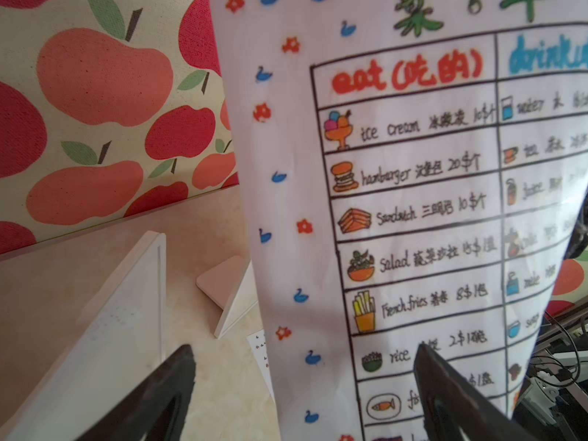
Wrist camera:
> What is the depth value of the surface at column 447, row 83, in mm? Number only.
92
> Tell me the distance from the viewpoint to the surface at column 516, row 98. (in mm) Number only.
92
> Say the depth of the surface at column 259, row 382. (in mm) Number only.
488
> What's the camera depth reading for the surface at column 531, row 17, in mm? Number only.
85
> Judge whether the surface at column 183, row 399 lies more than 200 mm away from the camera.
No.
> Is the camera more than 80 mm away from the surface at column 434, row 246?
Yes.
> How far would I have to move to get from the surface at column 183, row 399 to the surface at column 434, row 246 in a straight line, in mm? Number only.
119
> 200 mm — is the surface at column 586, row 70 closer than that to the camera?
Yes.
